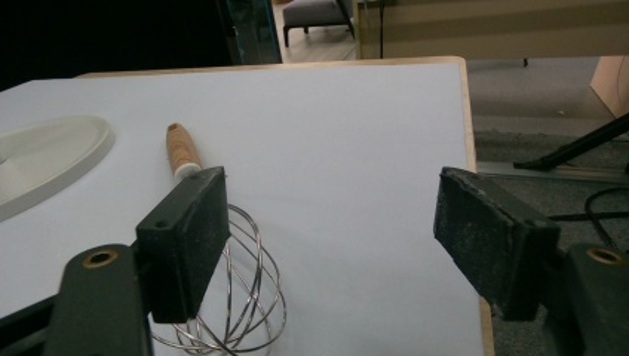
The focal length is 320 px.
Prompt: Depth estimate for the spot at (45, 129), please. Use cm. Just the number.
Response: 36

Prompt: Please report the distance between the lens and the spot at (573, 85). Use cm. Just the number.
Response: 188

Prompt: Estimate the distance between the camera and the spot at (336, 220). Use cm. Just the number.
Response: 19

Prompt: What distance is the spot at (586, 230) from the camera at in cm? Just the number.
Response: 106

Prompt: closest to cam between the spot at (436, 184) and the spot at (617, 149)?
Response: spot at (436, 184)

